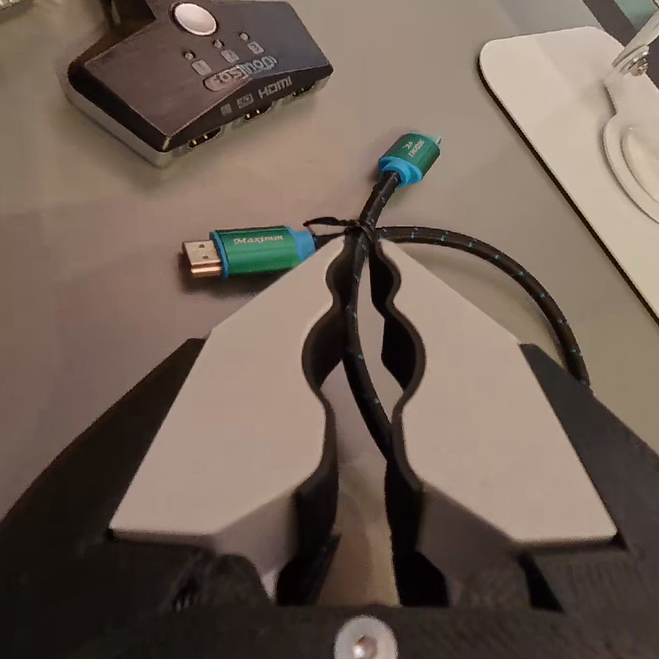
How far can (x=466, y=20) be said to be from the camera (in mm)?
290

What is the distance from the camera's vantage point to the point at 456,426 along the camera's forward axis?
0.078m

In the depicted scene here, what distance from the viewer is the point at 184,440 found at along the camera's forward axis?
7.8 centimetres

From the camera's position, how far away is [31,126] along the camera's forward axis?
0.168 metres

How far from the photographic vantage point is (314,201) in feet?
0.654

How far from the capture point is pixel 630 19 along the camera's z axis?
38.4cm

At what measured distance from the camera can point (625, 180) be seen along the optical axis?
0.905 feet

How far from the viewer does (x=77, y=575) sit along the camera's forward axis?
63mm
